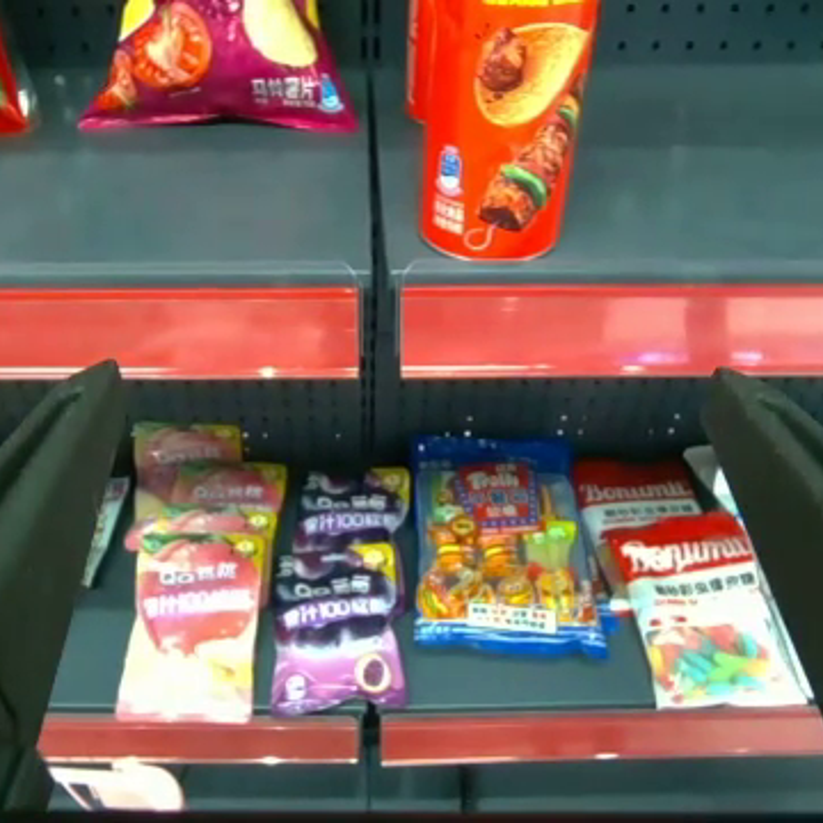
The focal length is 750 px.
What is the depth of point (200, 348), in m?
0.328
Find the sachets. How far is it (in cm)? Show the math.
Pixel: (328, 618)
Endpoints: (275, 590), (400, 593)
Span in pixels = sqrt((400 - 275)^2 + (593 - 590)^2) = 125 px
Actual span: about 11.4 cm
Depth = focal length * actual span / span in pixels = 750 * 11.4 / 125 = 68.4 cm
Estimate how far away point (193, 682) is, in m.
0.615
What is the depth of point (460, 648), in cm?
64.1
